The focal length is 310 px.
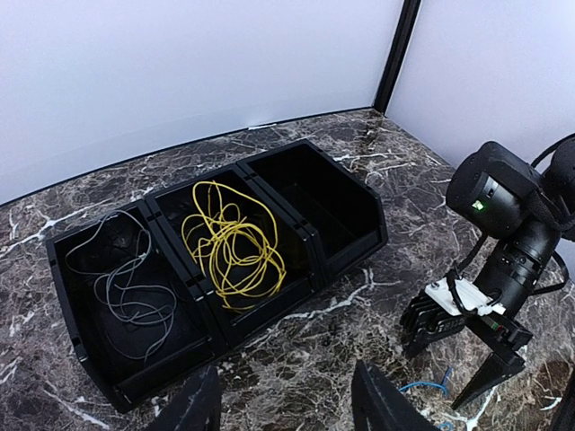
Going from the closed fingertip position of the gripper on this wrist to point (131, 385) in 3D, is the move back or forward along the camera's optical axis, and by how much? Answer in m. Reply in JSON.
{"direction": "forward", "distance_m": 0.120}

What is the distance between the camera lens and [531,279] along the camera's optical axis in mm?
206

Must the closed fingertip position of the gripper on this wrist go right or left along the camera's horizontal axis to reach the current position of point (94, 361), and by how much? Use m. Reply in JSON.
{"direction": "left", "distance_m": 0.153}

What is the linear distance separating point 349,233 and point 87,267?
338mm

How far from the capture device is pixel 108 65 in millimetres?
377

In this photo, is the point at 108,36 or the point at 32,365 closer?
the point at 32,365

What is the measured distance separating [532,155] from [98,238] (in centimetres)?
76.8

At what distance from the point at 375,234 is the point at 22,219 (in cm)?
51.3

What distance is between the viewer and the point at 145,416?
228 mm

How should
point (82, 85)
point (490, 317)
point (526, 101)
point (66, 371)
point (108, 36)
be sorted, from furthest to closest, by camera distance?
point (526, 101) → point (82, 85) → point (108, 36) → point (66, 371) → point (490, 317)

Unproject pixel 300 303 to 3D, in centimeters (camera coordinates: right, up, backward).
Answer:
(2.1, -9.0, -30.9)

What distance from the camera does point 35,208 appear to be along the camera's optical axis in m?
0.373

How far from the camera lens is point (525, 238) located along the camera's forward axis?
21.1 cm

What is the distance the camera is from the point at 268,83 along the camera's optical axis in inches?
22.48

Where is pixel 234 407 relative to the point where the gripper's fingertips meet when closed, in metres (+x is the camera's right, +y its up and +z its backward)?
(-0.046, -0.125, -0.158)

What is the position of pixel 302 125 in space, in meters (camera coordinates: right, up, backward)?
(0.046, 0.190, -0.619)

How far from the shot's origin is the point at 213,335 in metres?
0.251

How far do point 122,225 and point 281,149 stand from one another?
0.737 ft

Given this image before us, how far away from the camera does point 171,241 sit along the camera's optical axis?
0.912 ft

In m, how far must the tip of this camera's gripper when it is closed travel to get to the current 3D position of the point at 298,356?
0.223

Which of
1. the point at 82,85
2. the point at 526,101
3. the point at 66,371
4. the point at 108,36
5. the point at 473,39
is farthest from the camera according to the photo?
the point at 473,39

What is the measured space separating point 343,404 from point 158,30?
546mm

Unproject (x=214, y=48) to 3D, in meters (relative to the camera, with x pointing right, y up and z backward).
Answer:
(-0.111, 0.284, -0.461)

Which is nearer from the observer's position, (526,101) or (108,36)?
(108,36)

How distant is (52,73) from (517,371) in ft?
2.164

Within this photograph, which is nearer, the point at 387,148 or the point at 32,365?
the point at 32,365

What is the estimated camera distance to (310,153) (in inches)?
16.79
